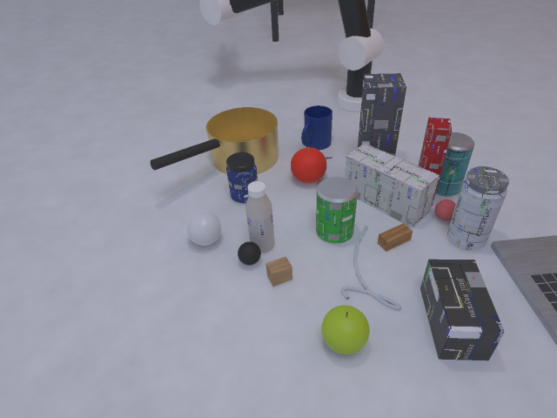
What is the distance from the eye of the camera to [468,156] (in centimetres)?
79.5

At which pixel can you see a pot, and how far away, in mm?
[234,131], 1049 mm

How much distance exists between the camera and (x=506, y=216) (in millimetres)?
805

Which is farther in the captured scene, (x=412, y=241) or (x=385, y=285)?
(x=412, y=241)

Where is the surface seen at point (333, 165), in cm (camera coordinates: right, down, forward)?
(13.3, -10.6, 97.0)

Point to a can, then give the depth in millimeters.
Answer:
(455, 165), 803 millimeters

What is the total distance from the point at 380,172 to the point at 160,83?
3.088ft

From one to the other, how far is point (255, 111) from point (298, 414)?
714mm

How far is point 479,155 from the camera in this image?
38.21 inches

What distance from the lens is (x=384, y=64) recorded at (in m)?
1.430

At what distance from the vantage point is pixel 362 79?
3.694 feet

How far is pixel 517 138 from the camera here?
101.8cm

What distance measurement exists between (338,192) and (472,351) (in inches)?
12.59

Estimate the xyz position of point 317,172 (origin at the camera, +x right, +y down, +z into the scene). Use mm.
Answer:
(84, -79, 875)

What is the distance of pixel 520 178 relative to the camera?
2.932 feet

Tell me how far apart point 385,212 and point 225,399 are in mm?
472

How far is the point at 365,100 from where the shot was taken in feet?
2.648

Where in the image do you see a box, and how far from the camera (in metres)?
(459, 310), 0.557 metres

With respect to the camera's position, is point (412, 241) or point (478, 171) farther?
point (412, 241)

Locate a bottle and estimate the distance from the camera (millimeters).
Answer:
[259, 217], 702 millimeters

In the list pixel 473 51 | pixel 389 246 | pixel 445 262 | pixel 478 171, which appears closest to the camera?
pixel 445 262
